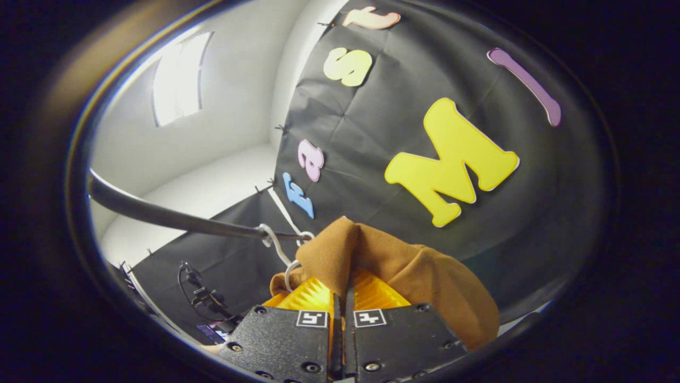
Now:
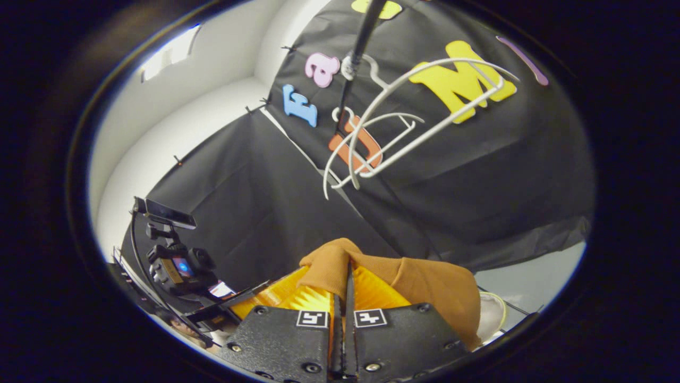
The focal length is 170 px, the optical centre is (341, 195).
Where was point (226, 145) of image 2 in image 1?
[237, 222]
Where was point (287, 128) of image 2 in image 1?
[291, 214]
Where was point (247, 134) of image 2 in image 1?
[255, 215]
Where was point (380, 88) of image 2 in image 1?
[361, 188]
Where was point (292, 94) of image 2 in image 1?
[290, 184]
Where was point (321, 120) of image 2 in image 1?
[317, 213]
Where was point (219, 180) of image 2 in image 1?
[230, 252]
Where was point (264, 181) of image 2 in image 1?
[267, 262]
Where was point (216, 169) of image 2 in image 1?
[227, 242]
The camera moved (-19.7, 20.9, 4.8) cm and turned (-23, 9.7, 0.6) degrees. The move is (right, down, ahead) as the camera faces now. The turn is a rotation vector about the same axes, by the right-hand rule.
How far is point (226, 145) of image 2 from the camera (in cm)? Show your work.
Same point in image 1: (237, 222)
Lens distortion: too large to triangulate
Depth ~ 96.8 cm
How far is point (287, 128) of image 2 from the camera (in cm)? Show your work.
Same point in image 1: (291, 214)
Lens distortion: too large to triangulate
Depth ~ 108.1 cm
